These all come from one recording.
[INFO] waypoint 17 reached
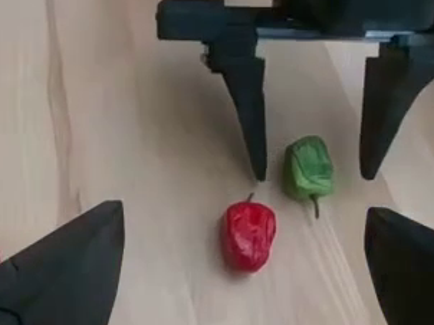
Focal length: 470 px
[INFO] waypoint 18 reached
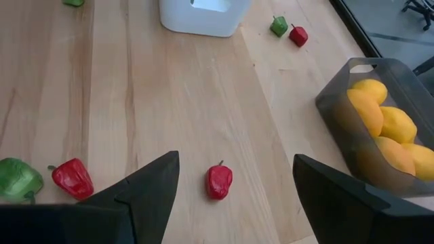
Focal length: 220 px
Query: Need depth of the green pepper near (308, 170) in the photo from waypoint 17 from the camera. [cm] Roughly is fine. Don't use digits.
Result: Twenty-six centimetres.
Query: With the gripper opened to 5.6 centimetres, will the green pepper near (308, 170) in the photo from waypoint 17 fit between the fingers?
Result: Yes.
